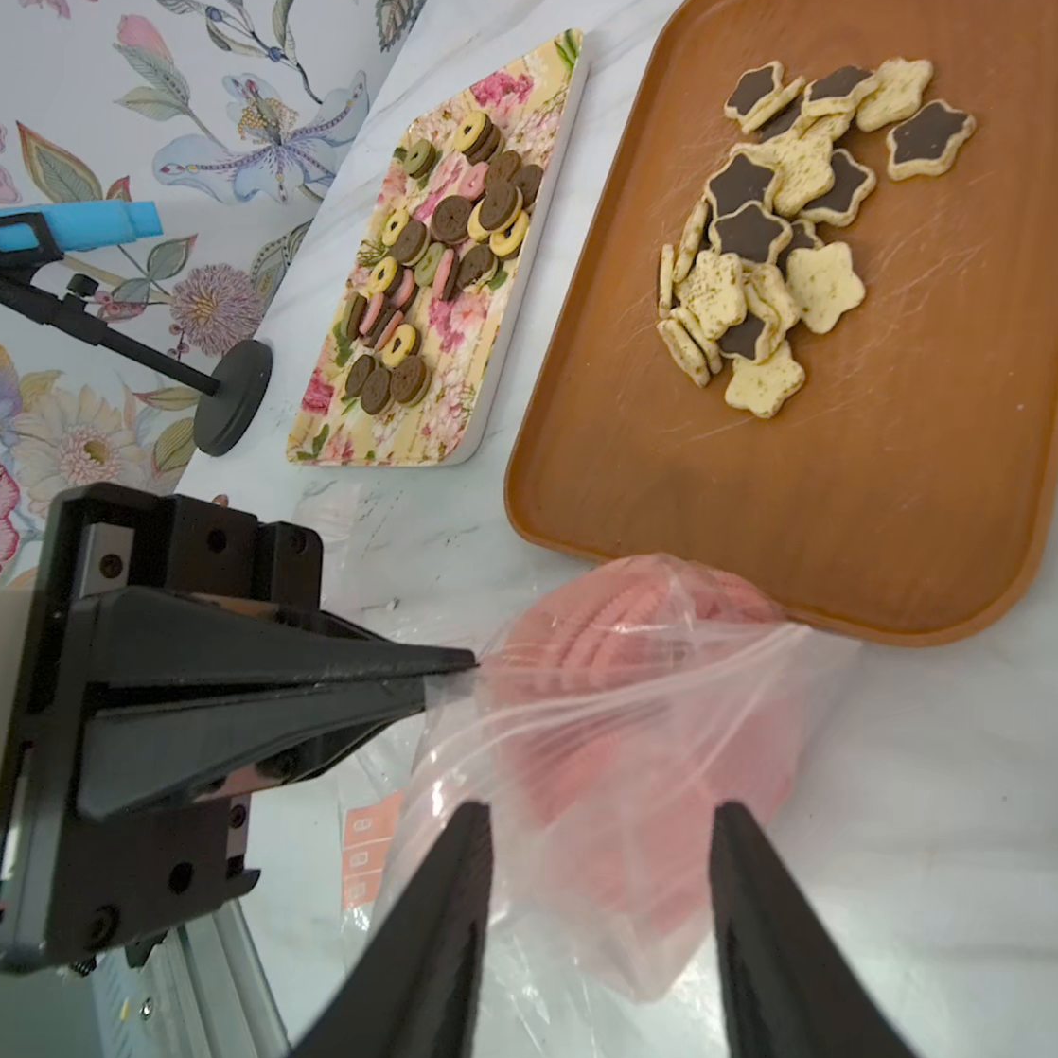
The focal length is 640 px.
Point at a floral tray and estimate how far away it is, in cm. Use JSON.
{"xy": [422, 432], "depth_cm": 39.6}
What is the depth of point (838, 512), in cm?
22.0
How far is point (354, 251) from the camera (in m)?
0.568
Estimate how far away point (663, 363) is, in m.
0.293
